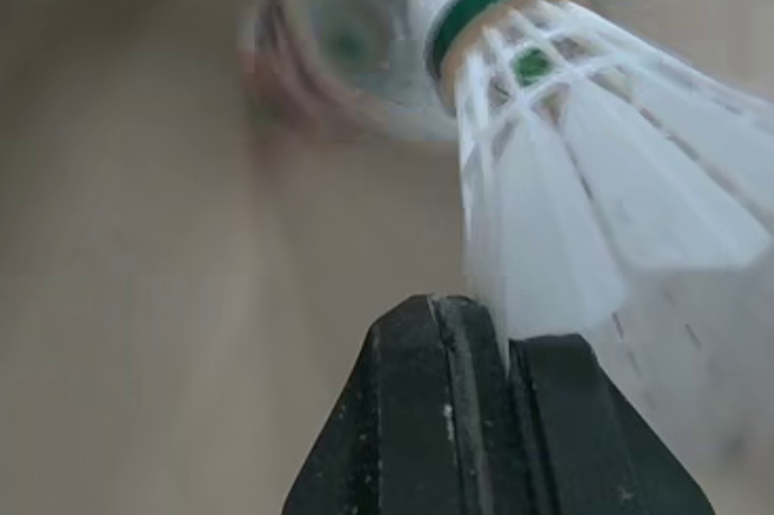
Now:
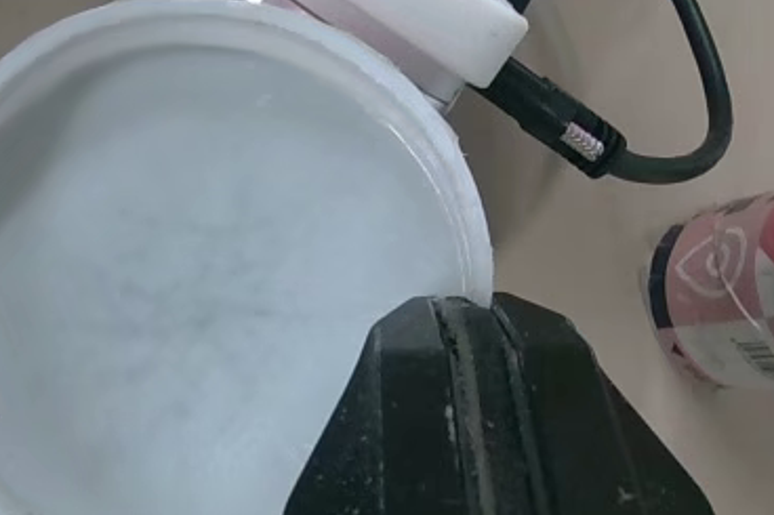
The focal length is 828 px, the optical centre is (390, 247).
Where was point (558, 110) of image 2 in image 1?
moved
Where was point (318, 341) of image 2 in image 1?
hidden
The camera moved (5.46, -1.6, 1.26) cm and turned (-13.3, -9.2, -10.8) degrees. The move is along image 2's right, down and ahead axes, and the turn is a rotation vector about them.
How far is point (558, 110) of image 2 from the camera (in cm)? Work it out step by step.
Match in image 1: it moved, so can't triangulate
Depth ≈ 16.9 cm
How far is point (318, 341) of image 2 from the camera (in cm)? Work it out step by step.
Match in image 1: hidden, so can't triangulate
Depth ≈ 10.9 cm
